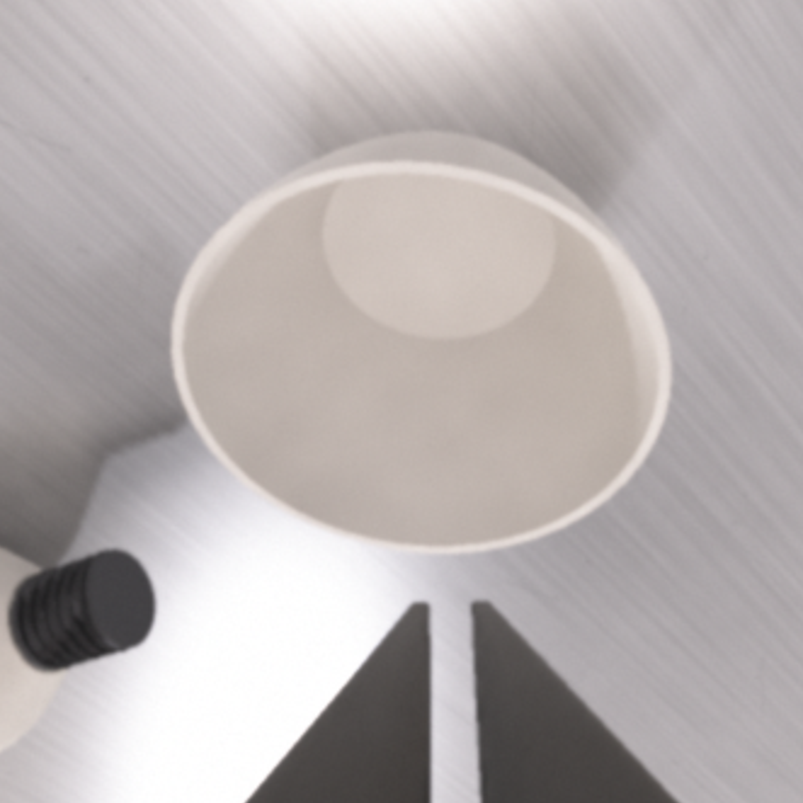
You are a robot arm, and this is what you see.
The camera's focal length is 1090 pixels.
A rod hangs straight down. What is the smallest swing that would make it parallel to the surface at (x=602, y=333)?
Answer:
23 deg.
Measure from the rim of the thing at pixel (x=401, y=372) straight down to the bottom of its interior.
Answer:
1.8 inches.
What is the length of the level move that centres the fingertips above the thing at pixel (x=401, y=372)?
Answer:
1.3 inches.
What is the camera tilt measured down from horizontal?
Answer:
49 deg.
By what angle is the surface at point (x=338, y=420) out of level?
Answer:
68 deg.
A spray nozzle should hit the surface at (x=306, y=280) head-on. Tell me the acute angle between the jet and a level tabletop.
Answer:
26 deg.
